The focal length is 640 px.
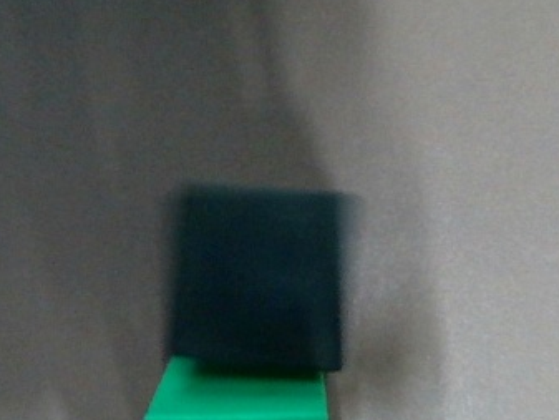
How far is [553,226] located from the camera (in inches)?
6.23

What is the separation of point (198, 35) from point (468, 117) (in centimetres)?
6.8

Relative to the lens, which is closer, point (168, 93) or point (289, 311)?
point (289, 311)

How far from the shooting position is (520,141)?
157mm

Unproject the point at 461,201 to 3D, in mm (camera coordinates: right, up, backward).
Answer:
(45, 2, -158)

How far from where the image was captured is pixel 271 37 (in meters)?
0.155

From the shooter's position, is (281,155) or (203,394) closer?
(203,394)

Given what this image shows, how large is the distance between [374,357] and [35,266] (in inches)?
3.36

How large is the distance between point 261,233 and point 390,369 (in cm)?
5.6

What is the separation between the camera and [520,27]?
0.157 metres

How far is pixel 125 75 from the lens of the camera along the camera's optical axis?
0.506 ft

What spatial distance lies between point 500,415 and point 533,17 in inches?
3.91

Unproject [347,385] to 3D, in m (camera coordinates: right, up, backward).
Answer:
(0.017, -0.044, -0.157)

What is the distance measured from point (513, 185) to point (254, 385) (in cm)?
8.0

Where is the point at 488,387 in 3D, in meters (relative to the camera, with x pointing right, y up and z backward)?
(0.053, -0.045, -0.159)

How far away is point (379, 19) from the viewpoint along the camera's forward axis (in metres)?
0.156

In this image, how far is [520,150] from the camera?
15.7 centimetres

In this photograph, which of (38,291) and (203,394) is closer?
(203,394)

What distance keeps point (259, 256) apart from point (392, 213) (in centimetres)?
4.4

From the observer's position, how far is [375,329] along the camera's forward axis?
6.21 inches

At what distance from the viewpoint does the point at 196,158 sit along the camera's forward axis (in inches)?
6.10
